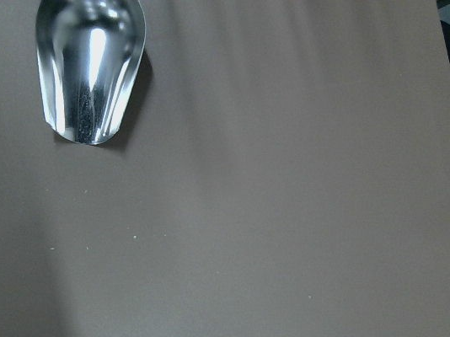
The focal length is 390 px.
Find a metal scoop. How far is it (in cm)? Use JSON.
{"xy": [89, 40], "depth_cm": 36.1}
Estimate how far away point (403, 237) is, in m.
0.413
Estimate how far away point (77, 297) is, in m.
0.372
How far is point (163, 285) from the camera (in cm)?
38.2
